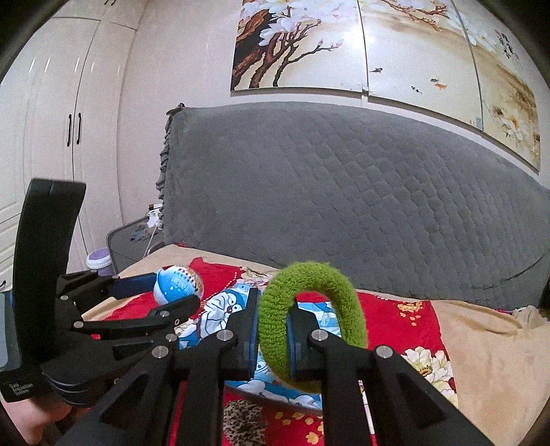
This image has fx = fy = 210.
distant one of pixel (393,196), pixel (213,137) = Pixel (213,137)
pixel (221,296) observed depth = 0.505 m
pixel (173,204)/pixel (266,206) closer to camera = Pixel (266,206)
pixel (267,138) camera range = 0.669 m
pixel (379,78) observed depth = 0.605 m
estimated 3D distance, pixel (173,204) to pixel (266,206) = 0.426 m
